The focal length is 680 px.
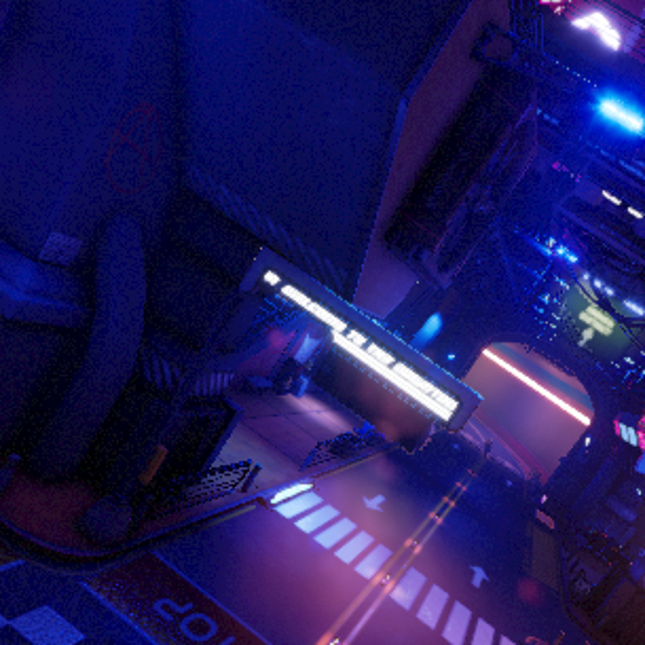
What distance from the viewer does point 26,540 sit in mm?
13383

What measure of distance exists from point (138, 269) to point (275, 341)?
1769cm

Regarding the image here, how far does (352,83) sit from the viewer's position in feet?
41.1

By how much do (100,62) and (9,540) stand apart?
9.27 metres

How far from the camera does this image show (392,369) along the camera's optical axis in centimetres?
1315

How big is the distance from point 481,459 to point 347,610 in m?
43.2

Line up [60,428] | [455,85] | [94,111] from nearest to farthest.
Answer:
[455,85] < [94,111] < [60,428]

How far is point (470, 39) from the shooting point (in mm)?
12602

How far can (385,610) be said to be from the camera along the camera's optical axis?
769 inches

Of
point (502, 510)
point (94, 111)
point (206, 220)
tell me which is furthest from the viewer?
point (502, 510)

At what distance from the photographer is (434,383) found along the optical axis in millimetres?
12839

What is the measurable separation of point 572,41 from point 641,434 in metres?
26.0

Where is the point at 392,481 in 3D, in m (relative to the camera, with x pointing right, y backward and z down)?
(3.69, -34.22, 8.39)

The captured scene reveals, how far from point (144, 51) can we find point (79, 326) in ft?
18.5

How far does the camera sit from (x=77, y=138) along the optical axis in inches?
561

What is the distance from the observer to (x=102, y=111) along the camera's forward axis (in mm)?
14130

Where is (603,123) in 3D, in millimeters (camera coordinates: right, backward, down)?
(10912, -26915, -7387)

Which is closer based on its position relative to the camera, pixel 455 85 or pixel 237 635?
pixel 455 85

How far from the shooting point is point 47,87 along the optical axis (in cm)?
1455

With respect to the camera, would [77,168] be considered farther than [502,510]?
No

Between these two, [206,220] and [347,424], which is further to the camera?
[347,424]

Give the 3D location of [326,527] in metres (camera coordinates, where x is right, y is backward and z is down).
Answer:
(0.18, -23.16, 7.34)

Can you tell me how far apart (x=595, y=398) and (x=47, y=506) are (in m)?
55.7
